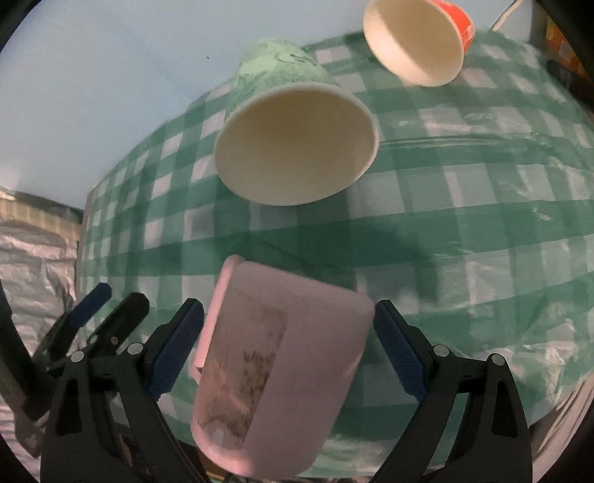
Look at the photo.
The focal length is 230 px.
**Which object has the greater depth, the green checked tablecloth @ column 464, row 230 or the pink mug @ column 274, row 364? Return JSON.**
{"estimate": "green checked tablecloth"}

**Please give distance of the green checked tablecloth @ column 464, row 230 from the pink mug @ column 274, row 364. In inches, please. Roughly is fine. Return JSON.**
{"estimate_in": 5}

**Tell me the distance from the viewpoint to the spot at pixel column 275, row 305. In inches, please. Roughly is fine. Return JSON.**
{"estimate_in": 3}

